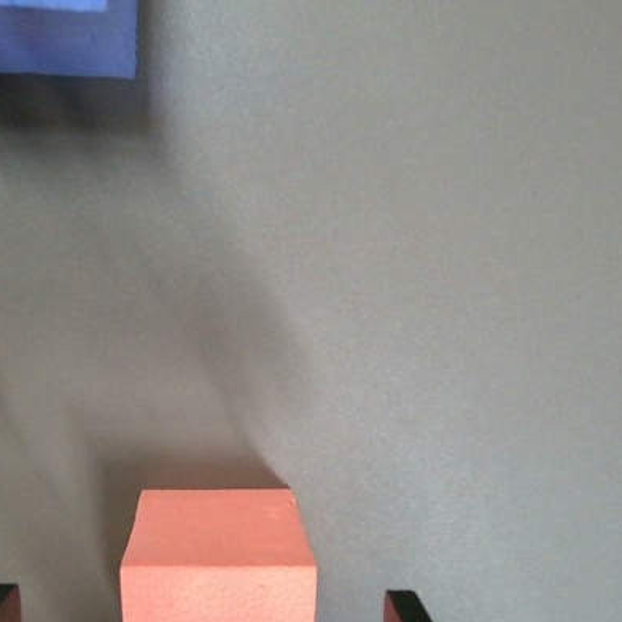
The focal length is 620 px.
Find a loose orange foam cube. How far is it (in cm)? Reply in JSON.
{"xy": [218, 608], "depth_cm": 18.6}
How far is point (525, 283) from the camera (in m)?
0.230
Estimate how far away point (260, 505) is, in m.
0.231
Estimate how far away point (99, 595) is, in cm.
25.1
